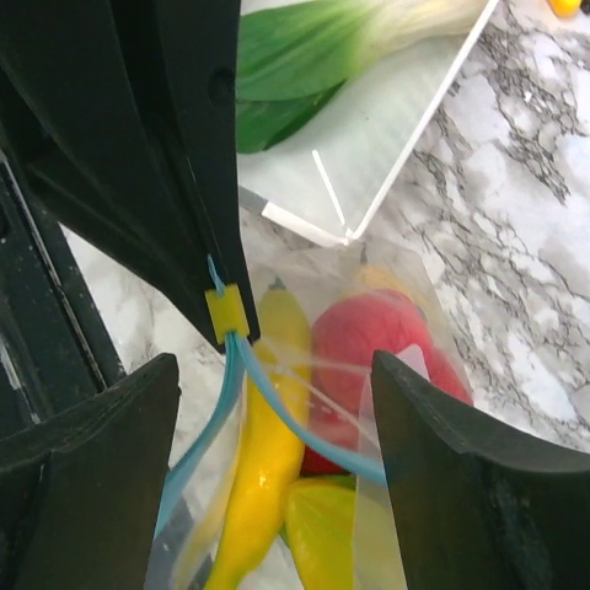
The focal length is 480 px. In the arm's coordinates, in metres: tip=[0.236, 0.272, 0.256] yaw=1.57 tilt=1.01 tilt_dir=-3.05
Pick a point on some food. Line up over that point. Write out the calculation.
Food: at (299, 49)
Where the gripper would land: (328, 362)
Gap right in the image ~ -0.012 m
Gap up in the image ~ 0.226 m
Image right, in the arm's axes = (cos(yaw), sin(yaw)) = (cos(1.57), sin(1.57)) = (0.001, 1.000)
Image up, in the arm's axes = (-sin(yaw), cos(yaw)) = (-1.000, 0.001)
Move = gap right * image right + gap up * image up = -0.012 * (0.001, 1.000) + 0.226 * (-1.000, 0.001) = (-0.226, -0.012) m
Target = tip + move = (0.236, 0.272) + (-0.226, -0.012) = (0.010, 0.260) m
Distance to move = sqrt((-0.226)**2 + (-0.012)**2) = 0.226 m
Lined up before moving (within 0.02 m)? 0.226 >= 0.02, so no
